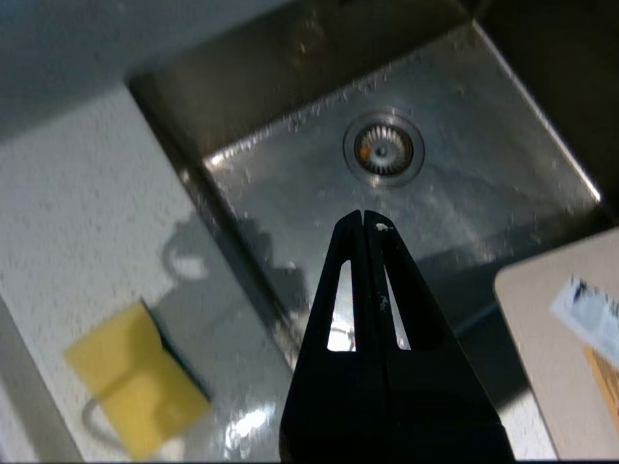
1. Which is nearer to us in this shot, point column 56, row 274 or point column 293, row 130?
point column 56, row 274
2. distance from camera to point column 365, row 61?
approximately 23.3 inches
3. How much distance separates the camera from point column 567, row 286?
approximately 13.1 inches
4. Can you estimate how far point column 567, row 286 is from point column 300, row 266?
approximately 12.4 inches
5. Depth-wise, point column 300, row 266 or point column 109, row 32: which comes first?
point column 109, row 32
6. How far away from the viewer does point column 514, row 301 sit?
approximately 12.9 inches
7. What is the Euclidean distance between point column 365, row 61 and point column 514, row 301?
approximately 15.9 inches
